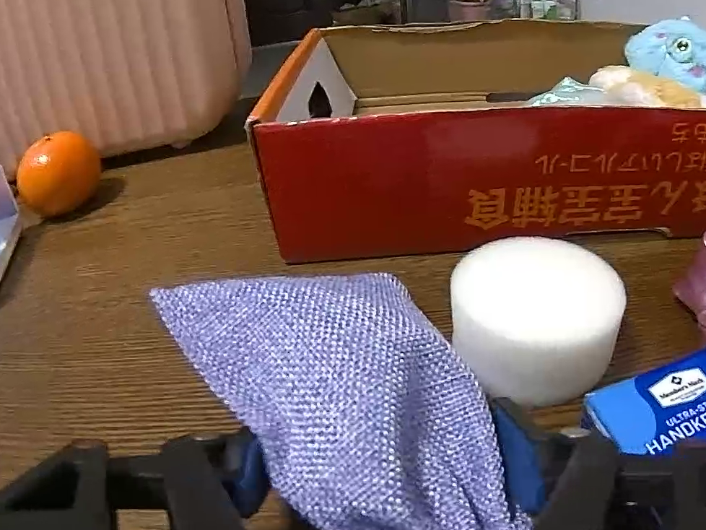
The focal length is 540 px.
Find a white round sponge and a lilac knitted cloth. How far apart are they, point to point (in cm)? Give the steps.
White round sponge: at (536, 317), depth ~ 16.1 cm
Lilac knitted cloth: at (323, 360), depth ~ 13.0 cm
Difference in the image plane ~ 6.1 cm
Depth difference = 16.1 - 13.0 = 3.1 cm
Straight-line distance = sqrt(difference in the image plane**2 + depth difference**2) = sqrt(6.1**2 + 3.1**2) = 6.8 cm
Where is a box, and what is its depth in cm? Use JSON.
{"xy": [468, 187], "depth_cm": 22.6}
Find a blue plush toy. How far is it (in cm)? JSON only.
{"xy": [677, 53], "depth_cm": 34.3}
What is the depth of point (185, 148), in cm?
39.5
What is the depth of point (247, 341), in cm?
13.5
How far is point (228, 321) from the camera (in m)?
0.139
